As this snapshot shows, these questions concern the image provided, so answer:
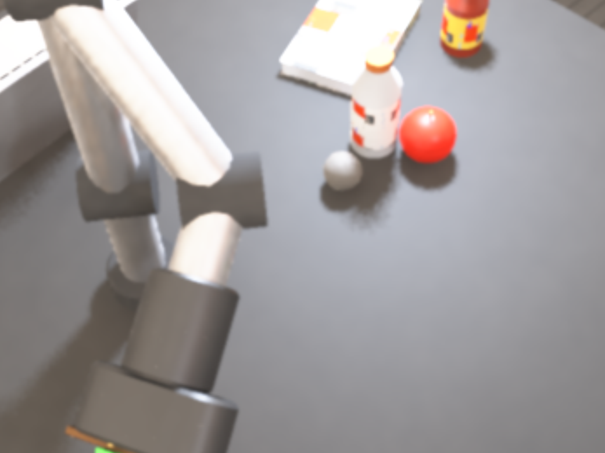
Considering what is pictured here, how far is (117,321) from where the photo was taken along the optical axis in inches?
34.88

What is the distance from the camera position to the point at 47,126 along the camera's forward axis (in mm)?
973

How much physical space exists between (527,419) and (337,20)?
1.789 ft

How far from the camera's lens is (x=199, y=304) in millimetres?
624

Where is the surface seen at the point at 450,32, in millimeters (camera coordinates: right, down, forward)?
(182, -240, 1061)

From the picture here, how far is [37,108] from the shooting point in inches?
35.86

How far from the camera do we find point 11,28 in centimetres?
112.4

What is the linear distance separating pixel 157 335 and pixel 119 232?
203 millimetres

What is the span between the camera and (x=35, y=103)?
896 mm

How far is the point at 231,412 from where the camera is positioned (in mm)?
621

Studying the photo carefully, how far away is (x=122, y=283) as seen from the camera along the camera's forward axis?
34.27 inches

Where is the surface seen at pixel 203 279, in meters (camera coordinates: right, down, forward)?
(-0.072, 0.038, 0.629)

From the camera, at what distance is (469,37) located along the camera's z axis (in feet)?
3.475

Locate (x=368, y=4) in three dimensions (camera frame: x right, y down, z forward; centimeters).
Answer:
(8.6, -29.0, 111.6)
